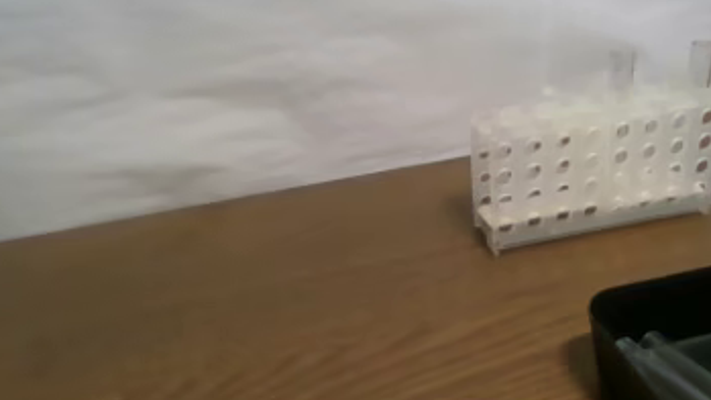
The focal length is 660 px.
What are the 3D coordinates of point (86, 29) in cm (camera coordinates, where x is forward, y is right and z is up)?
(56.2, -21.9, 13.8)

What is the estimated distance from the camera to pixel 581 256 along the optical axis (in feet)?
1.533

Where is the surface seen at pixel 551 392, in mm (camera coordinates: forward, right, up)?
(348, 107, -105)

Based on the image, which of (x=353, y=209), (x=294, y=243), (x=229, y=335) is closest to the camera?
(x=229, y=335)

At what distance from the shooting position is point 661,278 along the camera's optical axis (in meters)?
0.353

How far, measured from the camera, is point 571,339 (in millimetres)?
385

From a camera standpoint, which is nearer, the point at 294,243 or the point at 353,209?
the point at 294,243

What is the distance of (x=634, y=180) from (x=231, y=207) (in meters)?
0.353

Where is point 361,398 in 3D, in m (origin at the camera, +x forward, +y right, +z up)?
(0.365, 0.004, -0.112)

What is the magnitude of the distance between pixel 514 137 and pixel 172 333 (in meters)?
0.269

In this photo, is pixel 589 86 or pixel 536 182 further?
pixel 589 86

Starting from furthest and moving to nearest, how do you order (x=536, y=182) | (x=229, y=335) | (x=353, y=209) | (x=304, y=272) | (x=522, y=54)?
(x=522, y=54)
(x=353, y=209)
(x=304, y=272)
(x=536, y=182)
(x=229, y=335)

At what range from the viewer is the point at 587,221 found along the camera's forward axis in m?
0.487

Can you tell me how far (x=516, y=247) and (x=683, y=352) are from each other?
154 mm

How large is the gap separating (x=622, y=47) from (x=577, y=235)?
248 millimetres

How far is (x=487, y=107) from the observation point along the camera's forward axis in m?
0.643

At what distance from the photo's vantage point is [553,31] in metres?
0.623

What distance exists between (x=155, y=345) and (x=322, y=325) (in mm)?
112

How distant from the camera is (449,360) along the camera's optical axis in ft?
1.258

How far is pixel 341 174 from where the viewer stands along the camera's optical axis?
2.130 feet

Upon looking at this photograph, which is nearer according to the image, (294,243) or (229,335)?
(229,335)

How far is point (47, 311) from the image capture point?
1.645 feet

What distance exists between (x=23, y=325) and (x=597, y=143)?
1.425 feet
